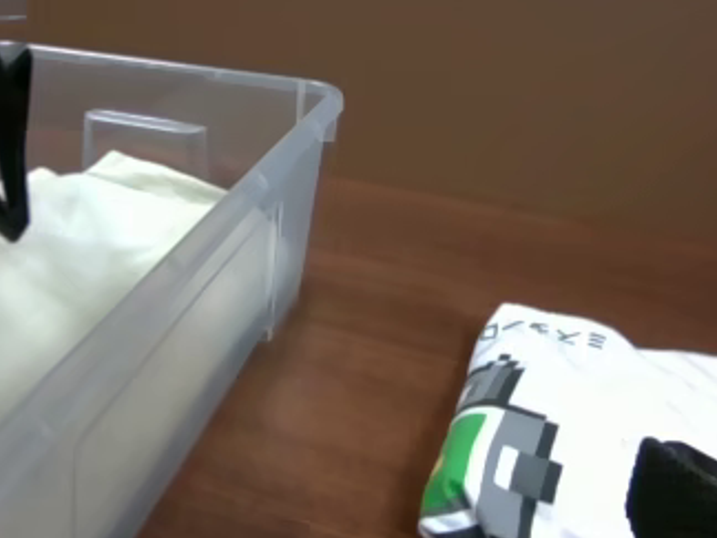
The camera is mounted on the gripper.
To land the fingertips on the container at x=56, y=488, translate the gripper 2.9 in to the left, 3.7 in down and 3.4 in forward.
